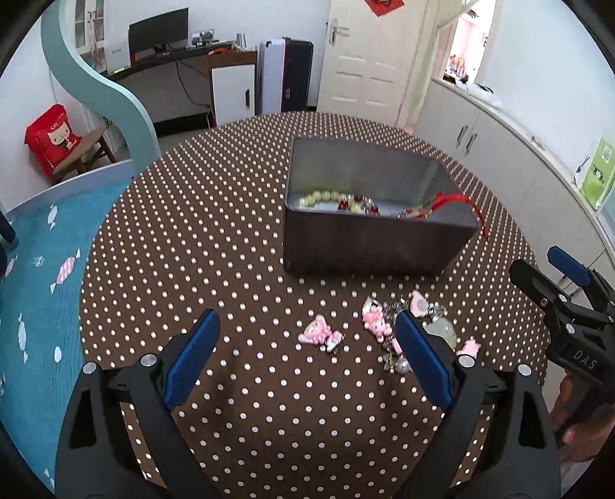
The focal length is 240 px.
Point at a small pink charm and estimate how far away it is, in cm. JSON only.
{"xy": [317, 331], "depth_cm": 15.4}
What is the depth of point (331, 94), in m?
1.780
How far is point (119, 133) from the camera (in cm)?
151.4
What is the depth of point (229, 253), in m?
0.191
